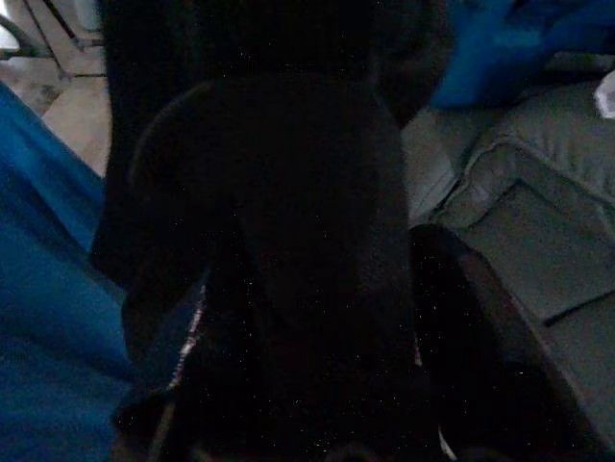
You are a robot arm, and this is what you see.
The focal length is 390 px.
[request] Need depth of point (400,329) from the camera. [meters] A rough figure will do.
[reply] 0.06
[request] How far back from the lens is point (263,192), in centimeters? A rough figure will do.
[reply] 7
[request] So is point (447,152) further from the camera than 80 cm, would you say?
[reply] no
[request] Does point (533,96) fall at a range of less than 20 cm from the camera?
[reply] no
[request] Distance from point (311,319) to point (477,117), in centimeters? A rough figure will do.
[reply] 48
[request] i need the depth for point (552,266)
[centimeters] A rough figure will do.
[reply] 41
